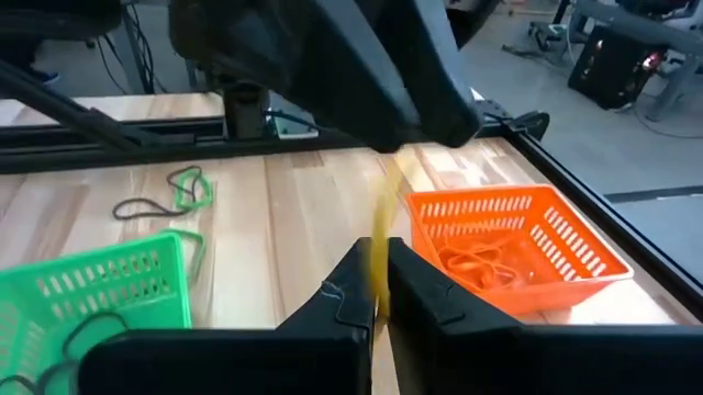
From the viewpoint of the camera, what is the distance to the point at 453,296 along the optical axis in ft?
0.228

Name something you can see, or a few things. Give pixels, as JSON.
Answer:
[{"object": "thin yellow rubber band", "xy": [380, 237]}]

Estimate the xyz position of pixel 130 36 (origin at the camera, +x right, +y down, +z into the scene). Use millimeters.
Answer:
(-789, -565, 1270)

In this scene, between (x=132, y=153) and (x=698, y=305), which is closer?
(x=698, y=305)

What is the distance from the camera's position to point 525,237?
0.363 m

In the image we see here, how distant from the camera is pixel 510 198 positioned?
0.346 m

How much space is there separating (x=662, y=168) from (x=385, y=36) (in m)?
2.703

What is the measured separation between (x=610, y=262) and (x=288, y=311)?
0.857 ft

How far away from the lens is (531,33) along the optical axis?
3804mm

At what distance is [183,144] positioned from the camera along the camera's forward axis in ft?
1.385

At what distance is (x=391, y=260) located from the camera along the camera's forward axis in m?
0.088

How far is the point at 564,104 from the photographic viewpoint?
267.2cm

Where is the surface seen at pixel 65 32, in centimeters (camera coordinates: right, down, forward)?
(-8.2, -4.6, 10.2)

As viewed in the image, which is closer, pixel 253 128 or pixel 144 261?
pixel 144 261

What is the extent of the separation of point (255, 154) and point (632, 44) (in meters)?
3.079

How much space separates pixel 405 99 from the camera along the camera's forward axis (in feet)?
0.254

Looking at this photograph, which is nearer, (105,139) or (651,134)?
(105,139)

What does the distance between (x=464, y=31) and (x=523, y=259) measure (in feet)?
0.828
